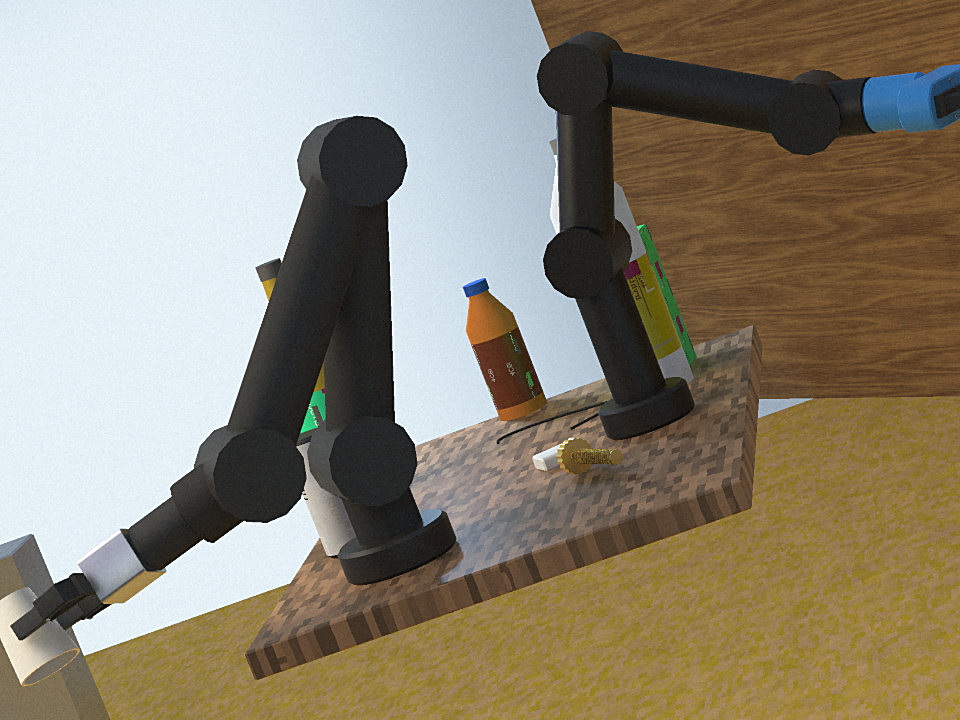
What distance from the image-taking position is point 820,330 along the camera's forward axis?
7.738 metres

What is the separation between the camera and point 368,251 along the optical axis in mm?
2938

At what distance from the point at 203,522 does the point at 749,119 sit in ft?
2.440

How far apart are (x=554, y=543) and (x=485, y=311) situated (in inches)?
30.80

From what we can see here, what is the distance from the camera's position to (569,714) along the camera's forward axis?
5.826 metres

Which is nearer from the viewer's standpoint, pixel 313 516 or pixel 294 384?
pixel 294 384

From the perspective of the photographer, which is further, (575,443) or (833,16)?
(833,16)

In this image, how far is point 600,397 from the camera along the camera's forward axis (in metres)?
3.493

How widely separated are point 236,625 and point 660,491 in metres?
5.120

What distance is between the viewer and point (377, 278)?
2944 mm

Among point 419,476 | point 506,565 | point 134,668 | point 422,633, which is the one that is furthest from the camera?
point 134,668

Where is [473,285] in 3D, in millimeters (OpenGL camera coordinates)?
(-8, 90, -3562)

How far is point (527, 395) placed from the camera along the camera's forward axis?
356.9 centimetres

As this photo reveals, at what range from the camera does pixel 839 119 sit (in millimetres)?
3090

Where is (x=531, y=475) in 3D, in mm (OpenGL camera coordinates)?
(55, -124, -3187)

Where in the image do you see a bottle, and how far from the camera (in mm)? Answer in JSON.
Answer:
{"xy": [501, 354], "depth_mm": 3559}

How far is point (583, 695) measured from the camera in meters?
5.922

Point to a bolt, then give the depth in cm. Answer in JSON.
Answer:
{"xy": [583, 456], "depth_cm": 306.2}

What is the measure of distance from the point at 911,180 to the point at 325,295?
4367 mm
